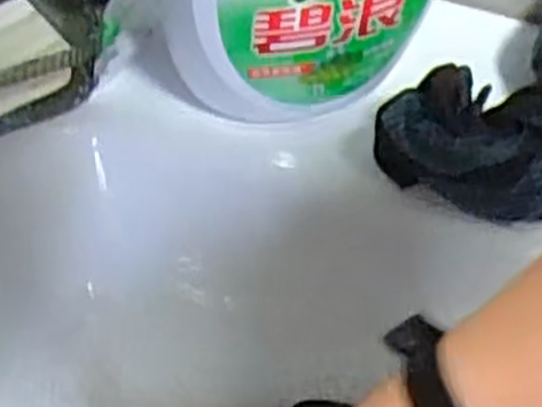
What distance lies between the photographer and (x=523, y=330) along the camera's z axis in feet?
1.150

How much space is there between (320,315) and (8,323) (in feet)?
0.610

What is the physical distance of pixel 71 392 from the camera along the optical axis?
0.548 metres

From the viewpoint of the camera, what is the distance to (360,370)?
572 mm

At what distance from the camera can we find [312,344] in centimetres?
57.3

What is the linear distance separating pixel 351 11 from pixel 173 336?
22.1 centimetres

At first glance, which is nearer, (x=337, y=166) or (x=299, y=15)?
(x=299, y=15)

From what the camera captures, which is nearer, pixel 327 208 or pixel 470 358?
pixel 470 358

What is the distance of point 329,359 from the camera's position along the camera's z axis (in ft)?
1.879

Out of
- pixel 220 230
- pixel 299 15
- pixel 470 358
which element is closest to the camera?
pixel 470 358

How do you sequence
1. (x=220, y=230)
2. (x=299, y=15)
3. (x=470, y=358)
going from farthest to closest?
1. (x=220, y=230)
2. (x=299, y=15)
3. (x=470, y=358)

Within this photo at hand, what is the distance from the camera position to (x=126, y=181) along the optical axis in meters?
0.567

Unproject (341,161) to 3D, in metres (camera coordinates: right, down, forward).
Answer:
(0.043, -0.026, 0.574)

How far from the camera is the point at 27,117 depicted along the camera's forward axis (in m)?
0.557

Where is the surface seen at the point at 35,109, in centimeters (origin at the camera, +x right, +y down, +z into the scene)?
(-14.5, -5.8, 55.9)

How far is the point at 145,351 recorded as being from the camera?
0.562 metres

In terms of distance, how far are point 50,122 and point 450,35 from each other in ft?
0.972

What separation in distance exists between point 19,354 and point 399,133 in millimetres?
253

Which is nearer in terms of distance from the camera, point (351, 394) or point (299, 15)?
point (299, 15)

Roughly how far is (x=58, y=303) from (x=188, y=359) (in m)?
0.086

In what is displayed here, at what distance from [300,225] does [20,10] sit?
0.720 feet

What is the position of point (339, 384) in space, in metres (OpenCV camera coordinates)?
(0.041, 0.110, 0.573)

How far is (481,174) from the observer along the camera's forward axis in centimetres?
53.1
